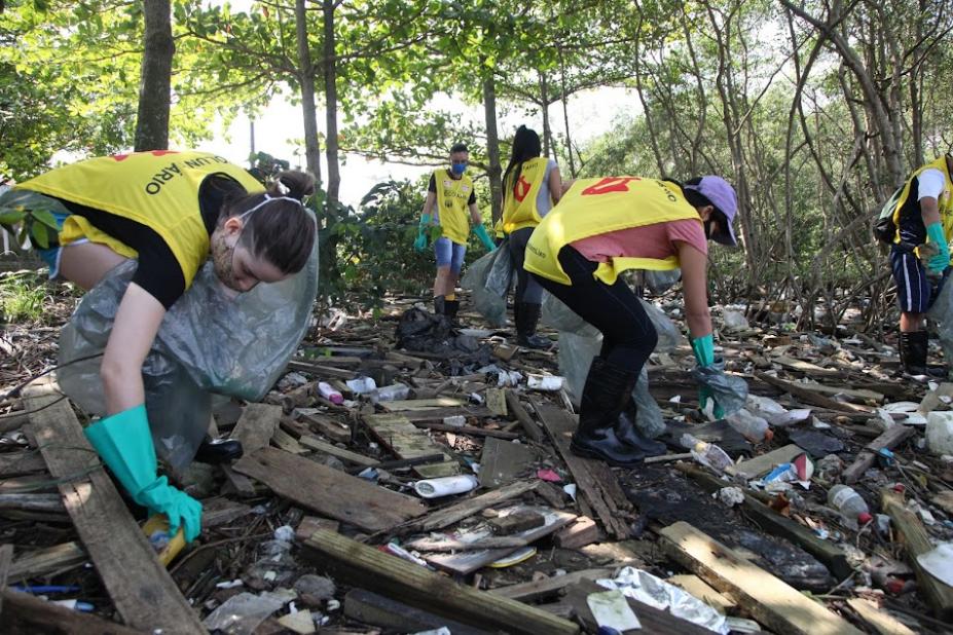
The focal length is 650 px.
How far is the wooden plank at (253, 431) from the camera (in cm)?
332.0
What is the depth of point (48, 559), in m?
2.131
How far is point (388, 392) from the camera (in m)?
4.336
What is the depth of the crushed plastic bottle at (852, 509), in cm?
294.9
